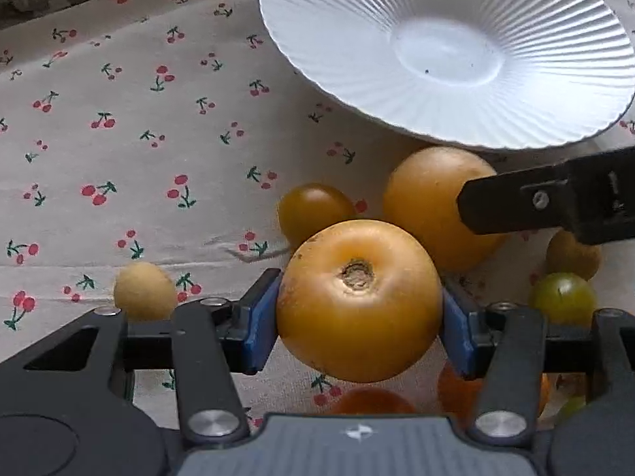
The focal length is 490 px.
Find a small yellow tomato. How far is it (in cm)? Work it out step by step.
Pixel: (309, 207)
Edge pixels: (279, 225), (342, 193)
Apparent span = √((342 - 279)² + (225 - 193)²) = 71 px
True span ≈ 2.8 cm
Distance from the camera = focal length · true span / apparent span = 490 · 2.8 / 71 = 19.3 cm
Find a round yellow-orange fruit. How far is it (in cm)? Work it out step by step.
Pixel: (360, 293)
Edge pixels: (345, 380), (376, 221)
Apparent span = √((376 - 345)² + (380 - 221)²) = 162 px
True span ≈ 4.5 cm
Distance from the camera = focal length · true span / apparent span = 490 · 4.5 / 162 = 13.6 cm
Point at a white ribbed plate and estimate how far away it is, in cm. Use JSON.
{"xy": [451, 34], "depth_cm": 28.6}
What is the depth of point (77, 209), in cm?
19.5
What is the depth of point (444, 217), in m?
0.165
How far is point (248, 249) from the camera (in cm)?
19.5
